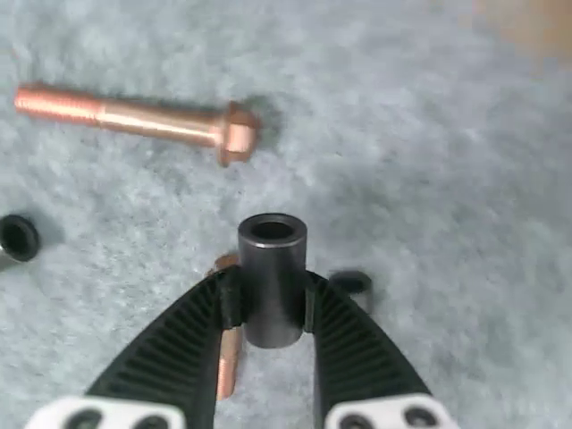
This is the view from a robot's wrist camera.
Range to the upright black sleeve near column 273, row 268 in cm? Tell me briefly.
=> Close to 11.1 centimetres.
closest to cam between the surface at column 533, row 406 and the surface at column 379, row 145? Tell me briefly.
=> It looks like the surface at column 379, row 145 is nearer.
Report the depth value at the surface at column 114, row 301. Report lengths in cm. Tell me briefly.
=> 16.7 centimetres.
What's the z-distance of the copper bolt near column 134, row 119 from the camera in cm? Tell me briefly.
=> Its depth is about 12.4 centimetres.
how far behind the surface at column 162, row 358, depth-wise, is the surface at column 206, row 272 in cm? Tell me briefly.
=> About 7.2 centimetres.
